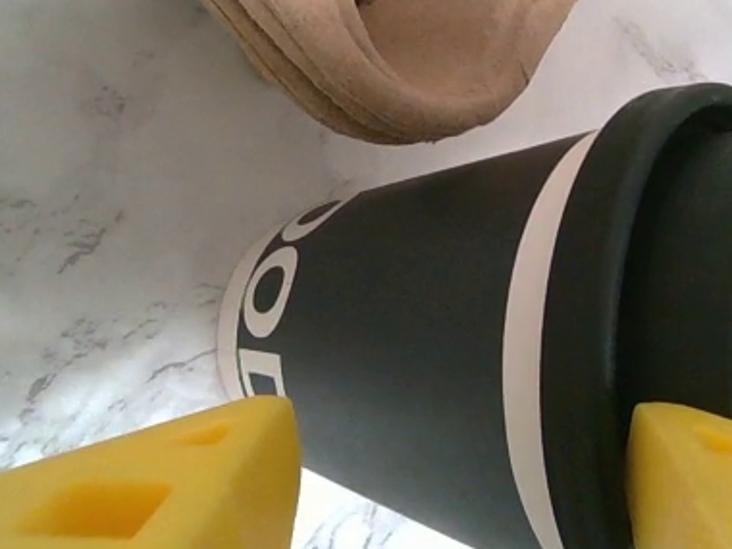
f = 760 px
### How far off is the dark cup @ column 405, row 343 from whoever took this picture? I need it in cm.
13.0 centimetres, roughly.

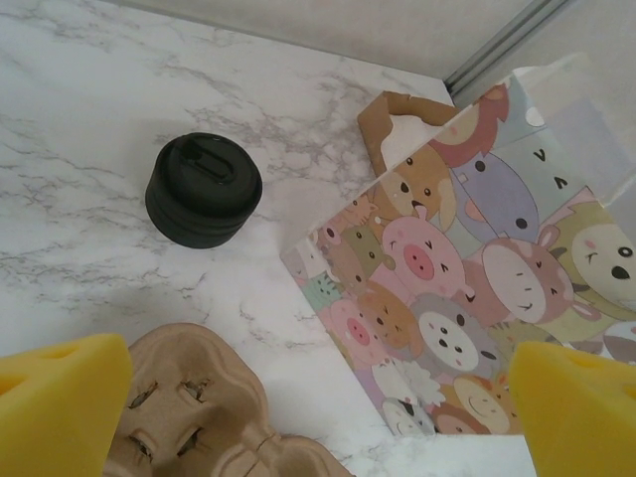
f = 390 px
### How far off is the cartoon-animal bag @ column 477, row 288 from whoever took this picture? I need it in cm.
24.2 centimetres, roughly.

